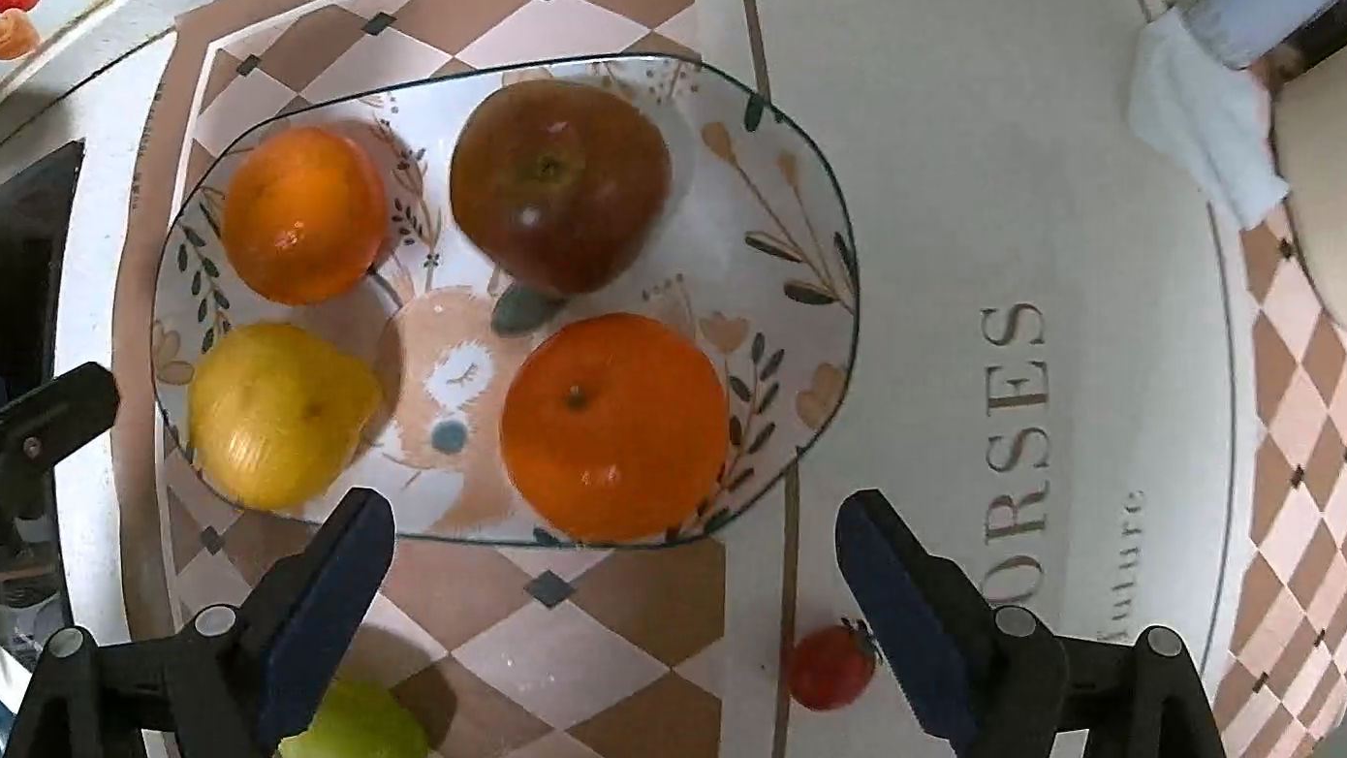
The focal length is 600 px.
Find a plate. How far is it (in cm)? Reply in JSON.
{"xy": [748, 261], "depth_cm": 19.1}
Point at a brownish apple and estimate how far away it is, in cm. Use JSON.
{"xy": [559, 173], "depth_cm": 14.9}
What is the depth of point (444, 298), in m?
0.209
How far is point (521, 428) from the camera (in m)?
0.153
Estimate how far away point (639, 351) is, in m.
0.150
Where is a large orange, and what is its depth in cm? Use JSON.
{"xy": [613, 435], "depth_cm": 14.3}
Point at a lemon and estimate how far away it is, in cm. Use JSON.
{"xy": [279, 405], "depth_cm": 15.7}
